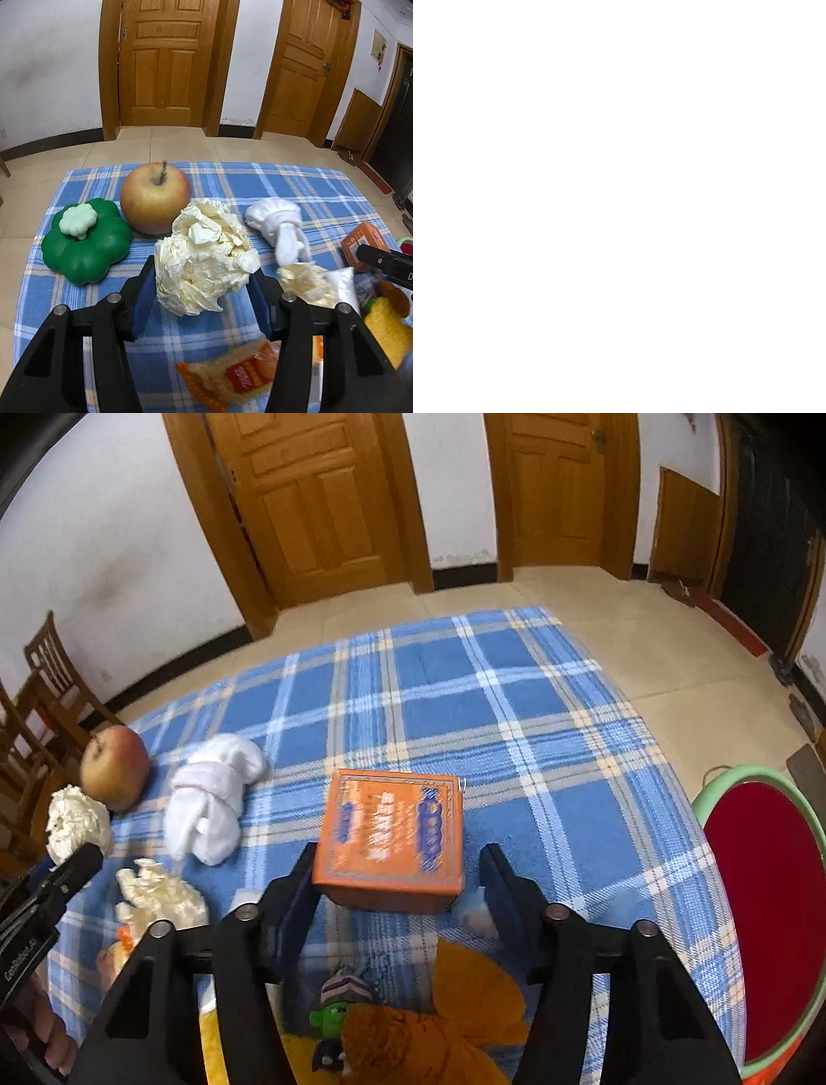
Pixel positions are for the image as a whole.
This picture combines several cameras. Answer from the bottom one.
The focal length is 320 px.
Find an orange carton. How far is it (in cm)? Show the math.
Position in the image: (392, 832)
Opposite edges: (320, 838), (463, 846)
Span in pixels = √((463 - 320)² + (846 - 838)²) = 143 px
Physical span ≈ 4.7 cm
Depth = focal length · physical span / span in pixels = 320 · 4.7 / 143 = 10.5 cm
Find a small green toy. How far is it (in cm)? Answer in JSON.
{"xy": [336, 1012], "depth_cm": 8.9}
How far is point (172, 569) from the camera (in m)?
1.017
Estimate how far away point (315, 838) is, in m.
0.158
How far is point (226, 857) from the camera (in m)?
0.150
